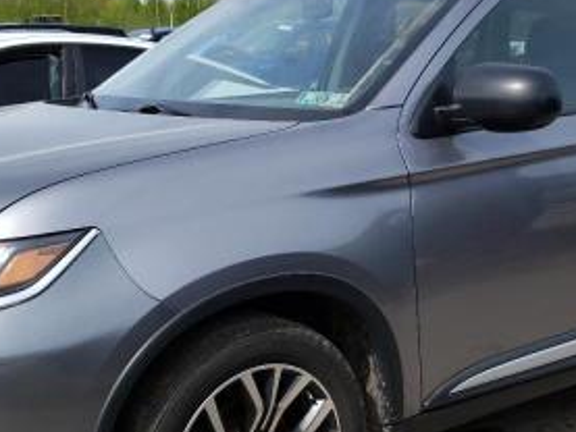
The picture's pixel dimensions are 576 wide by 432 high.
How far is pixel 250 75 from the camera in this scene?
3644 millimetres

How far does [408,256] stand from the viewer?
3.13m

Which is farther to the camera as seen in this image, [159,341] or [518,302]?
[518,302]

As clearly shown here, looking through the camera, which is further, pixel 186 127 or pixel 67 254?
pixel 186 127

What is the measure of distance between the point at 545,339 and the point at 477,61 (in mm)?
929

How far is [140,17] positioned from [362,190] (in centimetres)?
5810

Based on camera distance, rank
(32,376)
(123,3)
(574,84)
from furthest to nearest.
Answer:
(123,3) > (574,84) > (32,376)

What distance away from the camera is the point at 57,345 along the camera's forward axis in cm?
250

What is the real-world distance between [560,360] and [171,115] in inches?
59.7

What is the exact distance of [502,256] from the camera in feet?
11.0

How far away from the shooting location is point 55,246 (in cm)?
256

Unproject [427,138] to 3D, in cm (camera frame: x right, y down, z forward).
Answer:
(40, -22, 322)

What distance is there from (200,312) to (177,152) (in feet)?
1.45

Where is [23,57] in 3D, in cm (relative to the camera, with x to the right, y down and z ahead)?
(-164, -98, 697)

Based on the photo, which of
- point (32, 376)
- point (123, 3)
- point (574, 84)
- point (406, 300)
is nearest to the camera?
point (32, 376)

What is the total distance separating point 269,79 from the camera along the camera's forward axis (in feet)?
11.7

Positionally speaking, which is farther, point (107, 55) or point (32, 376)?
point (107, 55)

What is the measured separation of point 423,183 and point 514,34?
2.41 ft

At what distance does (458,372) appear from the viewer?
3.34 metres

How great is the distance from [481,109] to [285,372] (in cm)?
93

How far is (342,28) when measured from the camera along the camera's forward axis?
3625 millimetres

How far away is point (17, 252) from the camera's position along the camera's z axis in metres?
2.53

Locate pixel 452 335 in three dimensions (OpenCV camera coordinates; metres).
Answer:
(0.49, 0.36, 3.28)
